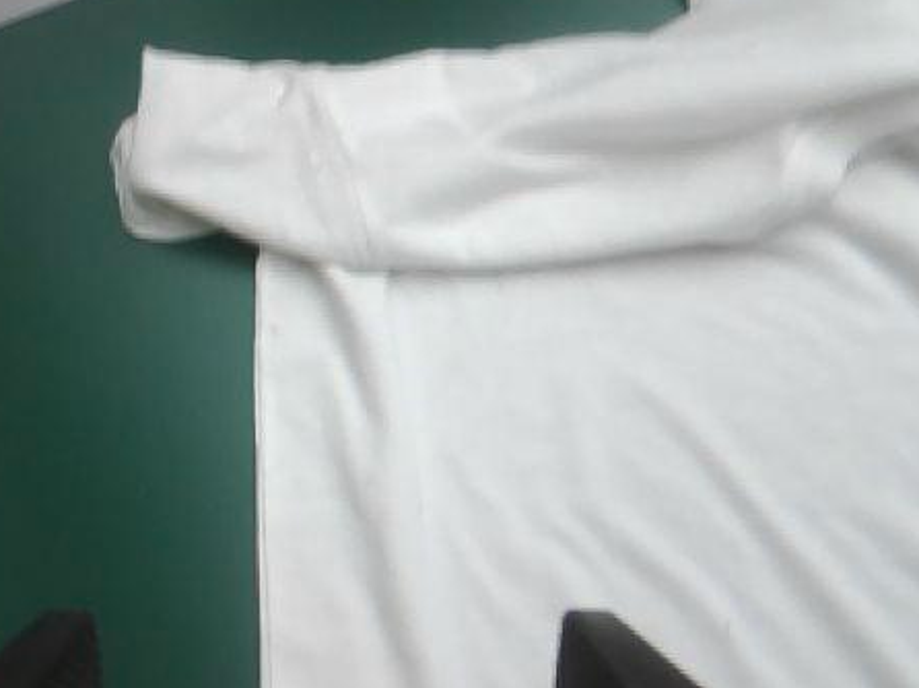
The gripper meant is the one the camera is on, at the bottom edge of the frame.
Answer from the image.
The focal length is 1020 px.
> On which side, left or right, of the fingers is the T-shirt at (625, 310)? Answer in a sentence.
To grasp the T-shirt, the jaws have to slide right.
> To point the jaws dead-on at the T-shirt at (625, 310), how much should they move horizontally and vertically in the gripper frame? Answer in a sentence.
The alignment correction needed for the T-shirt at (625, 310) in the tool frame is 13.9 cm to the right and 4.9 cm down.
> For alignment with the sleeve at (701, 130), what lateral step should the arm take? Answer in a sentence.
The side-to-side move that centers the gripper on the sleeve is 17.2 cm to the right.
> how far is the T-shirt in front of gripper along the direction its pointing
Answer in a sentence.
The forward offset of the T-shirt from the gripper's fingertips along the tool axis is 35.4 cm.
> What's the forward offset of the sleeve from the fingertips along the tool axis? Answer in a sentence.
For the fingertips to be even with the sleeve, the arm must advance 37.6 cm.
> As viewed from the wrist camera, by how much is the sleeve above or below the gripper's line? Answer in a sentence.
Relative to where the jaws point in the wrist view, the sleeve is 2.8 cm up.
